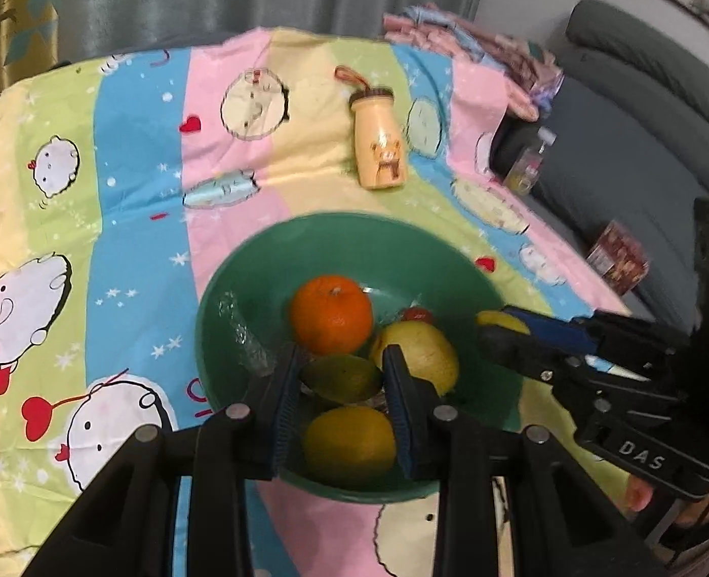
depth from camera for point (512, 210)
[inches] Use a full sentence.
From the lens, point (512, 210) is about 20.2in away.
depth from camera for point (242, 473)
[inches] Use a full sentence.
From the lens, point (242, 473) is about 2.5in away.
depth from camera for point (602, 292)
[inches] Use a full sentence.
From the lens, point (602, 292) is about 16.5in away.
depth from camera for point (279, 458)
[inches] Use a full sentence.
From the lens, point (279, 458) is about 2.9in away.
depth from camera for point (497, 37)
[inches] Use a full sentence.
From the lens, point (497, 37) is about 18.8in away.
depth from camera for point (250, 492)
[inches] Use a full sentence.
From the lens, point (250, 492) is about 6.5in away.
